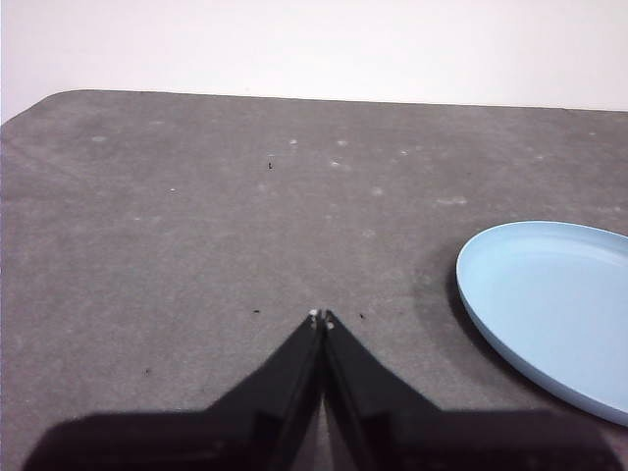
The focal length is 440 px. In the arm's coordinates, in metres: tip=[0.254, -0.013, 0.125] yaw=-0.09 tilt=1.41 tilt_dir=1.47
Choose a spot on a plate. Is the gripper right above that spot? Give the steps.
Plate: pixel (549, 305)
Spot straight below the gripper: below the picture
Gap right in the picture ≈ 0.175 m
Gap up in the picture ≈ 0.158 m
Picture right, in the arm's axes = (cos(yaw), sin(yaw)) = (cos(-0.09), sin(-0.09)) = (0.996, -0.090)
Picture up, in the arm's axes = (-sin(yaw), cos(yaw)) = (0.090, 0.996)
Move = gap right × picture right + gap up × picture up = 0.175 × (0.996, -0.090) + 0.158 × (0.090, 0.996) = (0.189, 0.142) m
Target = tip + move = (0.254, -0.013) + (0.189, 0.142) = (0.443, 0.129) m
Distance to move = √(0.189² + 0.142²) = 0.236 m
Lined up (within 0.02 m)? 0.236 ≥ 0.02, so no
